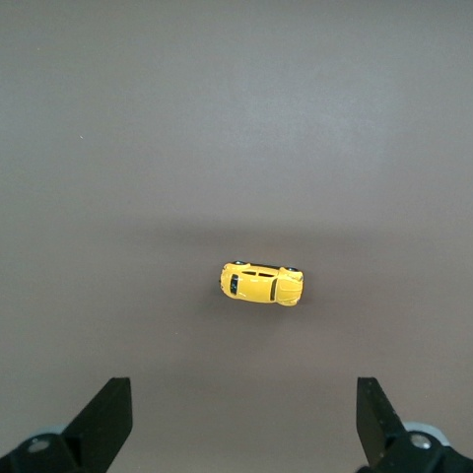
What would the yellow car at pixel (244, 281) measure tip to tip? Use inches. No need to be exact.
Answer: 4 inches
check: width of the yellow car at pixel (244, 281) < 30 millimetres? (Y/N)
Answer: N
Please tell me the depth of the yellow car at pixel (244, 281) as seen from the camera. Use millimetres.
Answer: 470 millimetres
